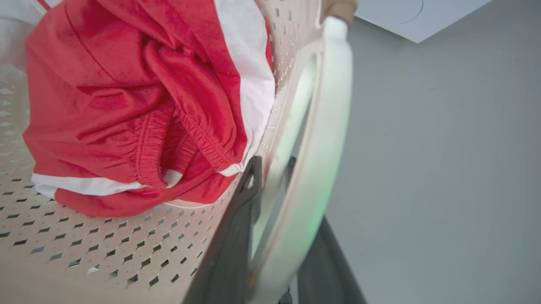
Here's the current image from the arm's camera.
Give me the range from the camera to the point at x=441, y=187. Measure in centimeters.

39.7 cm

